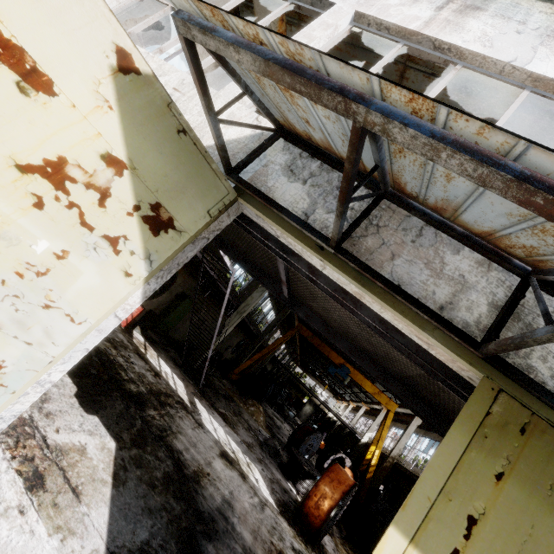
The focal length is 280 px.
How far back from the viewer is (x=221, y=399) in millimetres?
13891

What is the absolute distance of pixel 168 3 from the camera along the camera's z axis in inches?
205

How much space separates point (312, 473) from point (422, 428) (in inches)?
739

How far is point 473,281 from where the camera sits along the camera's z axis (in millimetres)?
2480

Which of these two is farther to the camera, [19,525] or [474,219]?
[19,525]

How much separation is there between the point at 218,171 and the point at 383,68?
6.30 meters

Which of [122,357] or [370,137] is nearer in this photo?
[370,137]

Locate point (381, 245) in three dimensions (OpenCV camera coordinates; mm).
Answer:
(1015, -307, 2695)

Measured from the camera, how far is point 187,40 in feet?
6.33

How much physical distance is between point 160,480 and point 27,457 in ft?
7.90

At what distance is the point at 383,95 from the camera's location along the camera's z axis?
1280 mm

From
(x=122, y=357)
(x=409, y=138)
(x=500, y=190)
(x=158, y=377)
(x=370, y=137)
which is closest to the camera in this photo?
(x=500, y=190)

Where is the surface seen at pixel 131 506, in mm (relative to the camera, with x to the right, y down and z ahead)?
(-2135, 3364, 4055)

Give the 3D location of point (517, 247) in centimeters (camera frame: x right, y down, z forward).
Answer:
(184, -23, 212)

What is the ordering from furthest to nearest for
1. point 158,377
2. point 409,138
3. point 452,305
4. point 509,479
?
point 158,377
point 452,305
point 509,479
point 409,138

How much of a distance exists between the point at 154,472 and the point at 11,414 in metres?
3.49

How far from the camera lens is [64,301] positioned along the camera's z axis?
2.40 meters

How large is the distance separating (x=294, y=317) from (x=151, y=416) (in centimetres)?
2094

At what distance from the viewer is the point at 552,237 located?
1.58m

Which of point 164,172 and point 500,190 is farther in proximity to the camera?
point 164,172

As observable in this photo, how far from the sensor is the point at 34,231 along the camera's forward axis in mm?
2166

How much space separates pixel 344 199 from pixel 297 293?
9.72 ft

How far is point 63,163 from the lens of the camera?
7.07 feet
